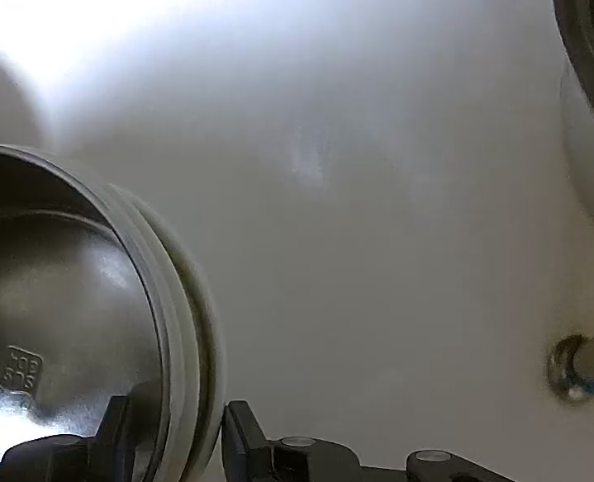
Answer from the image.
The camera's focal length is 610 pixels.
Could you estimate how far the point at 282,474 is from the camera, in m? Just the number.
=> 0.097
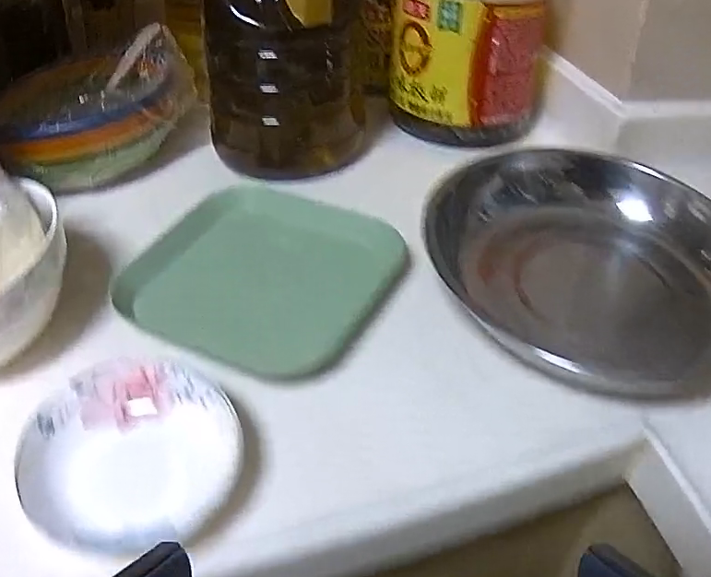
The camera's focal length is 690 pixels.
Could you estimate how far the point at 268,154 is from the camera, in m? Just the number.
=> 0.477
